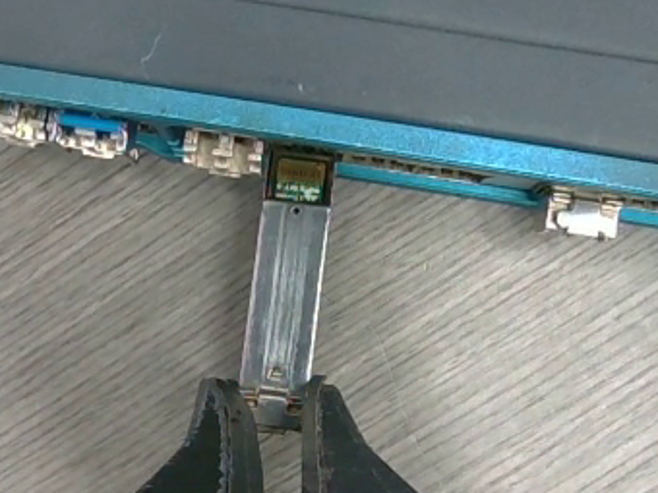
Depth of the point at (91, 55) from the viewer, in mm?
About 125 mm
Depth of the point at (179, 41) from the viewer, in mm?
About 125 mm
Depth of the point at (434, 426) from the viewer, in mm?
About 163 mm
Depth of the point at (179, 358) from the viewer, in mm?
About 162 mm
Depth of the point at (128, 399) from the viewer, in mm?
About 161 mm
